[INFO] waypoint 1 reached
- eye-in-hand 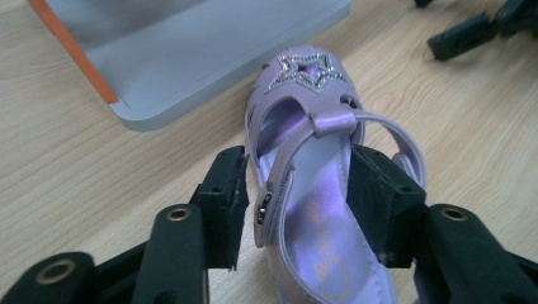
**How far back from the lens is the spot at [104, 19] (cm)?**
25.2 cm

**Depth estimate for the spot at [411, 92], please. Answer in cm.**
21.0 cm

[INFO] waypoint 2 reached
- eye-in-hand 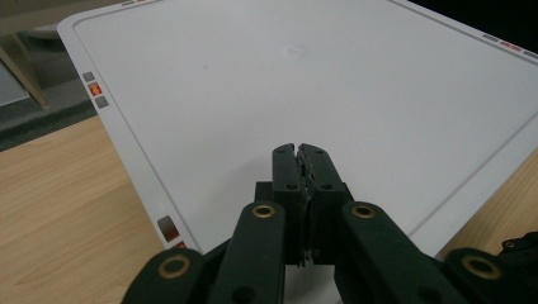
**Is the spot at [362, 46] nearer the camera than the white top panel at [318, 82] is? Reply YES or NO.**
NO

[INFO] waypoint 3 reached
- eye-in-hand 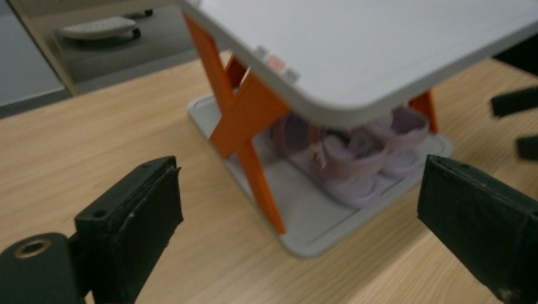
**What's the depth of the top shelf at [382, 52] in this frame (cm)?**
14.9 cm

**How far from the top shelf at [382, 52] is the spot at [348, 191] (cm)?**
14.6 cm

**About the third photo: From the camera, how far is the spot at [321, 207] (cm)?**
26.7 cm

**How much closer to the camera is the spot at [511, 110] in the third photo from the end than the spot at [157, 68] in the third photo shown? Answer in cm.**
131.0 cm

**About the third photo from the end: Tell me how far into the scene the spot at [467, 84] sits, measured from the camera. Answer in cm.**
21.5 cm

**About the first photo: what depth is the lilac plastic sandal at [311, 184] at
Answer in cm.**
15.4 cm

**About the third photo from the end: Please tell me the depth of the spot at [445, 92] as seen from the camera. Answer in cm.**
20.9 cm

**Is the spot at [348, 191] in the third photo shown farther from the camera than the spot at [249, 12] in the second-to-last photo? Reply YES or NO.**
YES

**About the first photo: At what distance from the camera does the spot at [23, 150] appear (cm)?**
18.2 cm

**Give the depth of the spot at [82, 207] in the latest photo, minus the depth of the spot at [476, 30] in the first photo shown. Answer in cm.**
7.0 cm

